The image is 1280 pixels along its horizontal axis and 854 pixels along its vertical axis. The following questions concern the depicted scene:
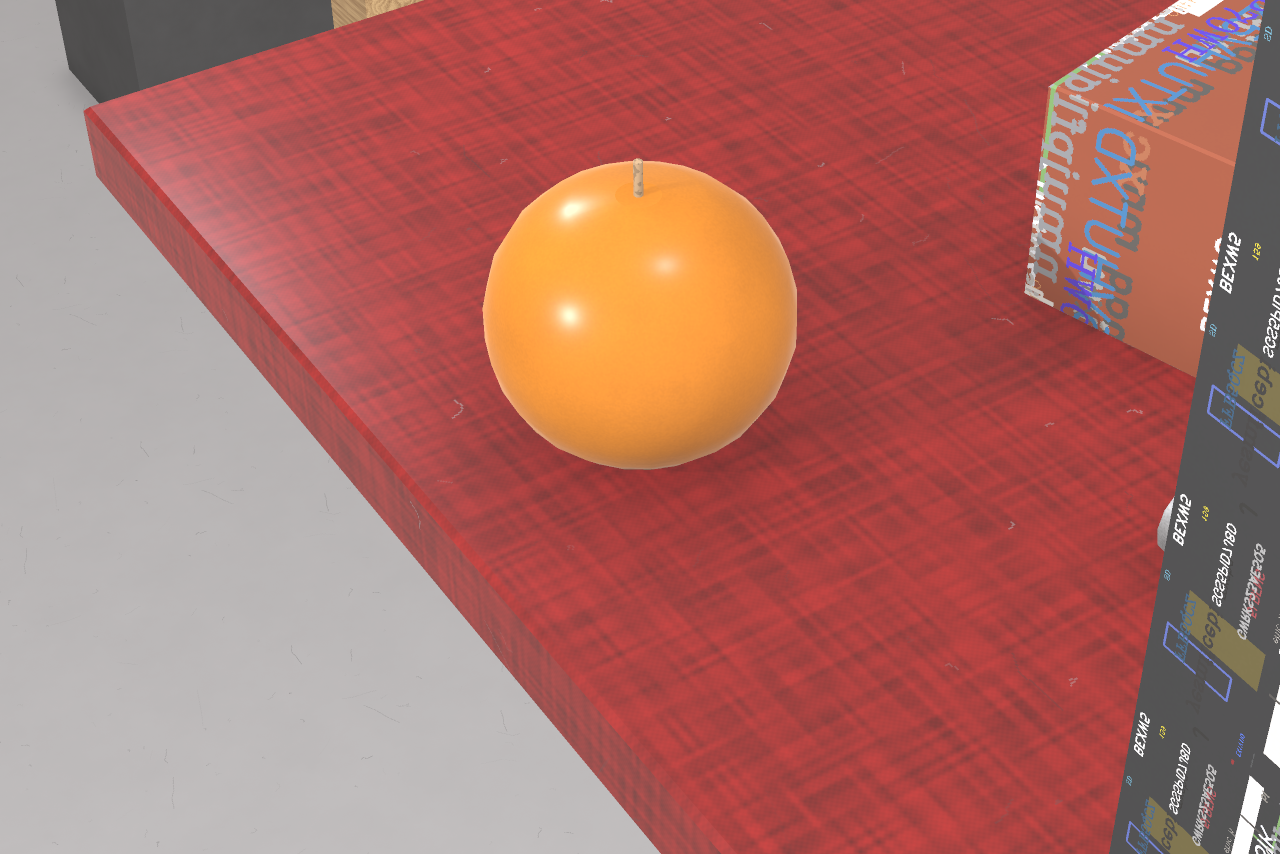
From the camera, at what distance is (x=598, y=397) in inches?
22.50

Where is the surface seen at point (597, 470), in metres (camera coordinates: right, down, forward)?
(-0.012, 0.012, 0.616)

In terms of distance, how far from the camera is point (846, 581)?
1.908 ft

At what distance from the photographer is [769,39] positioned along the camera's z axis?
0.789m

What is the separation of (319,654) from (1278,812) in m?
1.520

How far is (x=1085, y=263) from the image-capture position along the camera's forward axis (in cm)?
65.0

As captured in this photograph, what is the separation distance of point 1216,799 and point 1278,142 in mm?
134

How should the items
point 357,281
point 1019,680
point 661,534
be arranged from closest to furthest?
point 1019,680
point 661,534
point 357,281

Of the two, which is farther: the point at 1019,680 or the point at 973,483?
the point at 973,483

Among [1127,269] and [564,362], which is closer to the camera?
[564,362]

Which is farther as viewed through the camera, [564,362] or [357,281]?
[357,281]

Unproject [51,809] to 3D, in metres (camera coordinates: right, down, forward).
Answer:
(-0.452, 0.294, 1.745)

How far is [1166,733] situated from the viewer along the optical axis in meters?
0.422

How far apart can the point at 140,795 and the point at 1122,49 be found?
4.234ft

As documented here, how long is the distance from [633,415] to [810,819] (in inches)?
4.50

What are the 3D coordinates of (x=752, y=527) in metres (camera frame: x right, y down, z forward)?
(0.030, 0.026, 0.598)

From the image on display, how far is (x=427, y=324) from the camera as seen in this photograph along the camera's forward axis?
0.667 m

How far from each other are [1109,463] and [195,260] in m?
0.291

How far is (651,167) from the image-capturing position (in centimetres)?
59.4

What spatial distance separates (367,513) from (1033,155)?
4.364 ft

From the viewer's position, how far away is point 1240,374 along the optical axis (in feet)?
1.202

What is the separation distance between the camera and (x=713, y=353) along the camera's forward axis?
0.570m

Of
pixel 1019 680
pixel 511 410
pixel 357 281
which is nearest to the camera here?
pixel 1019 680
